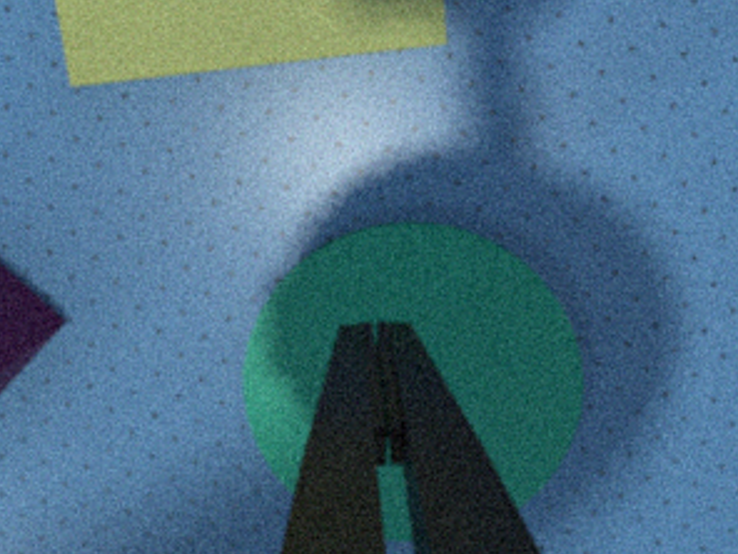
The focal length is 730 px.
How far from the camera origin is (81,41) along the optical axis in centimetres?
17.5

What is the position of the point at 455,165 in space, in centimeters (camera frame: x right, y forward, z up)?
(2.2, 18.8, 2.9)

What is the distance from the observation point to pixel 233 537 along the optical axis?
0.718 ft

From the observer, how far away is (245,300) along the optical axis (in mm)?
199

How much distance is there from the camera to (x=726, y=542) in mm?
214

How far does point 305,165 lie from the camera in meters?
0.189

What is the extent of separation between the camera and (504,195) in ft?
0.622

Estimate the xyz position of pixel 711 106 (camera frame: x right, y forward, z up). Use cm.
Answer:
(8.5, 18.2, 4.3)

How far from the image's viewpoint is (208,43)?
0.174m

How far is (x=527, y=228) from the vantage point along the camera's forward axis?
192 millimetres

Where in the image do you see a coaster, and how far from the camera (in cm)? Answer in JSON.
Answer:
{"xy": [460, 320], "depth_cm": 19.5}

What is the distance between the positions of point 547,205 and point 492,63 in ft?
0.128
